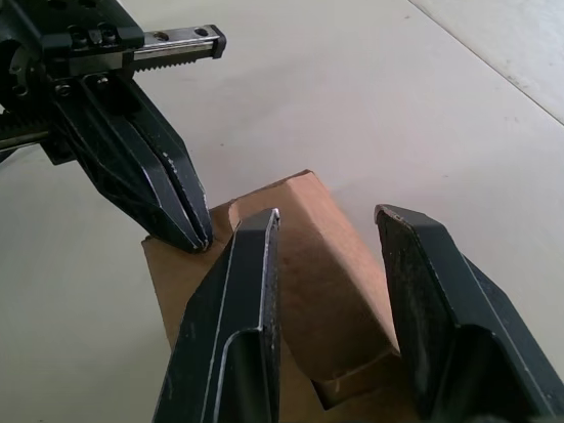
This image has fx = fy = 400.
measured depth of the point at column 215, row 39 (cm) = 17
farthest of the point at column 457, row 28 and the point at column 312, row 340 = point at column 457, row 28
the point at column 146, row 154 camera range (cm) = 13
camera range to the point at column 303, row 229 (cm) = 12
camera depth of the point at column 266, row 277 (cm) = 7
the point at column 560, row 195 to the point at column 312, row 340 straight line (cm) = 17
estimated 3D distance, the point at column 146, row 154 to the point at column 457, row 28 (cm) = 26
